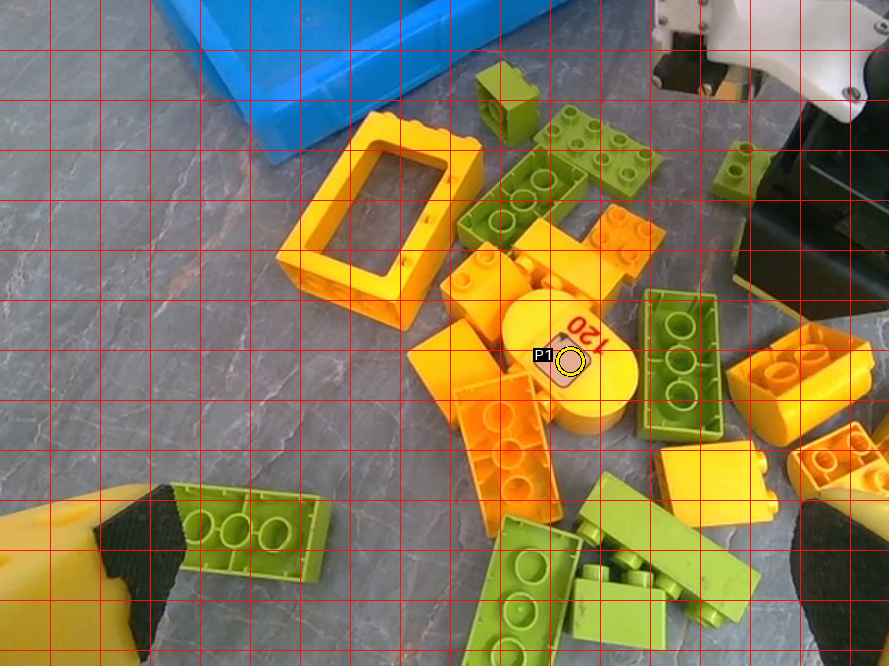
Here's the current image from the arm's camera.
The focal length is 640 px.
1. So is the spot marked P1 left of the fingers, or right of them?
right
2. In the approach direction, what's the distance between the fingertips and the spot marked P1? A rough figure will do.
around 152 millimetres
